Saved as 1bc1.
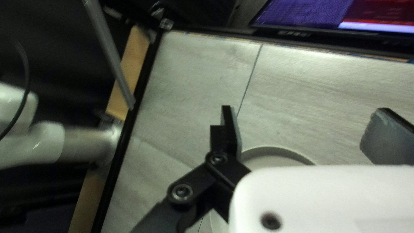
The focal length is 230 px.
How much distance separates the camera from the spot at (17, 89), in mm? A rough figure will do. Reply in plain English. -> Maybe 495 millimeters.
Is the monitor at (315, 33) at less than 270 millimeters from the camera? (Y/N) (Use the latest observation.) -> N
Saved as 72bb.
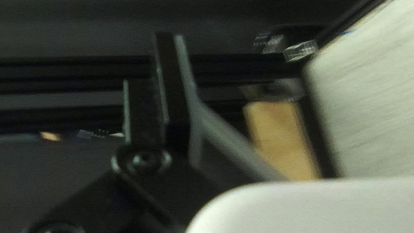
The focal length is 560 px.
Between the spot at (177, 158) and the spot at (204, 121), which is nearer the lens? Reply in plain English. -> Should be the spot at (177, 158).
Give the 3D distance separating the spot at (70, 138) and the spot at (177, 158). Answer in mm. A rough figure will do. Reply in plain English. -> They're about 906 millimeters apart.
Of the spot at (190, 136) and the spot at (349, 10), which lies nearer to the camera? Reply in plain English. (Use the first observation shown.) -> The spot at (349, 10) is nearer the lens.
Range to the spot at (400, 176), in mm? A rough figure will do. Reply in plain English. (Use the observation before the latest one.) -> That's 77 millimeters.
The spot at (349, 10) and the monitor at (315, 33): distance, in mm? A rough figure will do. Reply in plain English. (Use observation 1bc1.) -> ~70 millimeters
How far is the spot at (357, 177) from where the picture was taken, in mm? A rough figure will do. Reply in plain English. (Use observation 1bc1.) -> About 77 millimeters.
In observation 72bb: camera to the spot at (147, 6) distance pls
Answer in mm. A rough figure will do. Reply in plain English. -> I'd say 1237 millimeters.
